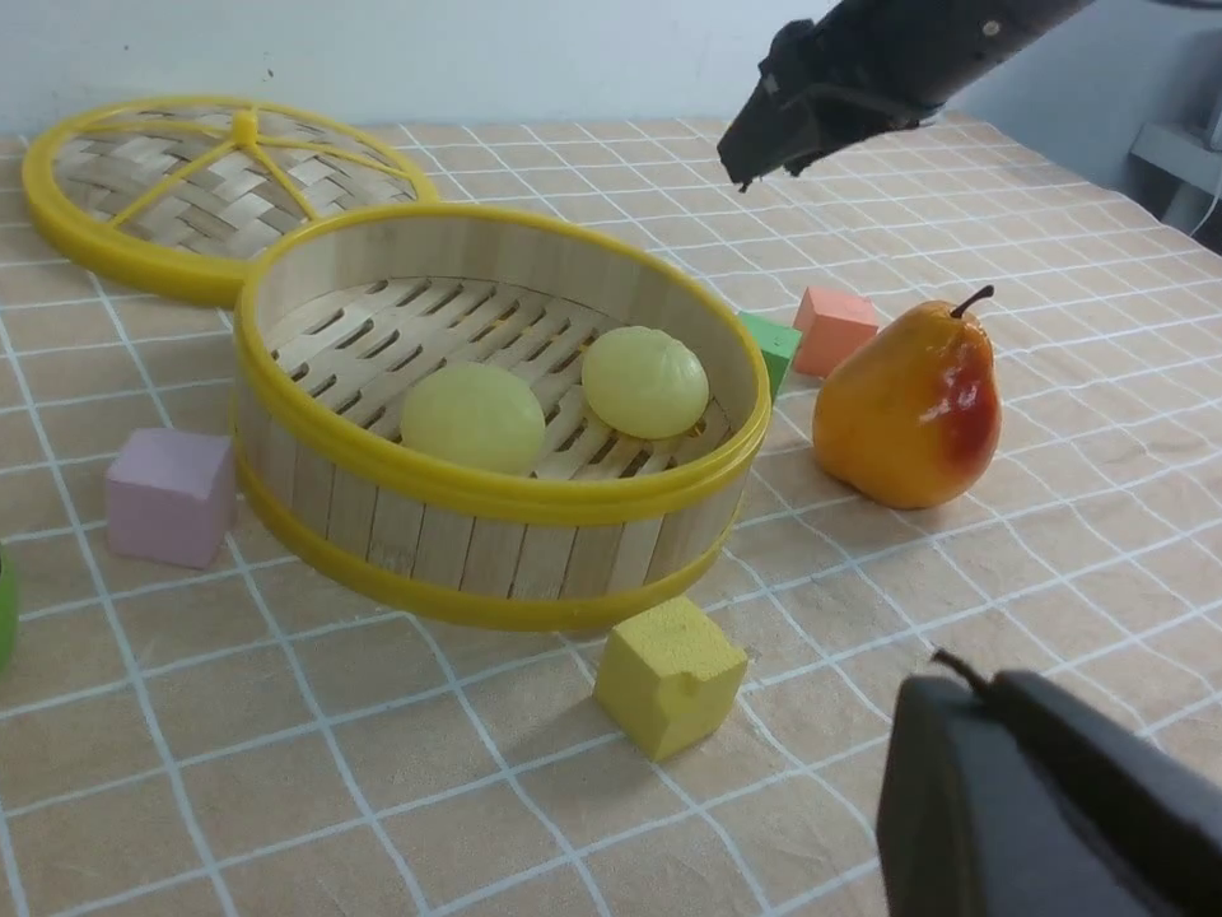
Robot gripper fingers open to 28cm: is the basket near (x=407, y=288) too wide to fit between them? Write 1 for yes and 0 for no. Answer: 0
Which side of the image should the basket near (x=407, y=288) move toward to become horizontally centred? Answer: right
